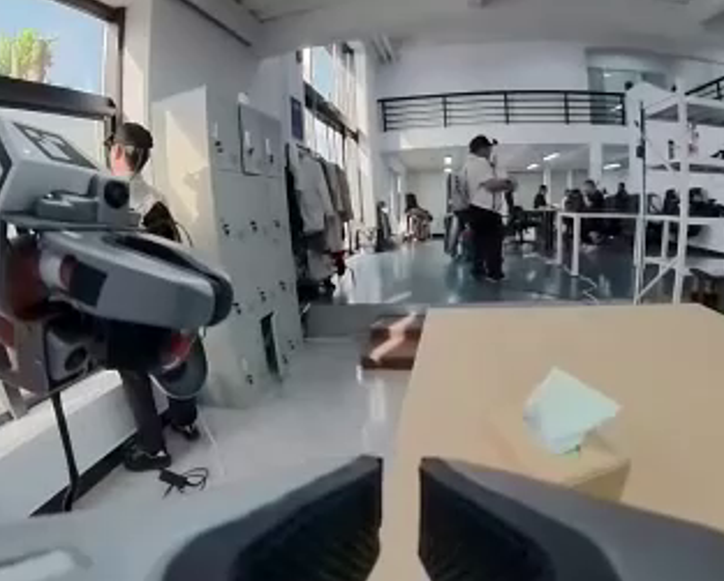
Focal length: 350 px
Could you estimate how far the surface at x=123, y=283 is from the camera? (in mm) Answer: That's 151 mm.
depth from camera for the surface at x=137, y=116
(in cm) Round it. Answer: It's about 175 cm away.
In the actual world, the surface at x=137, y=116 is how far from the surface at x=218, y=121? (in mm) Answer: It comes to 531 mm.
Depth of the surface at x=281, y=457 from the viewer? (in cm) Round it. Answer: Roughly 160 cm from the viewpoint.
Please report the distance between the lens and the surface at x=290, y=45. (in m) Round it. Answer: I'd say 2.61 m.
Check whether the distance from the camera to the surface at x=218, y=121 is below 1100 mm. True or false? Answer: False.
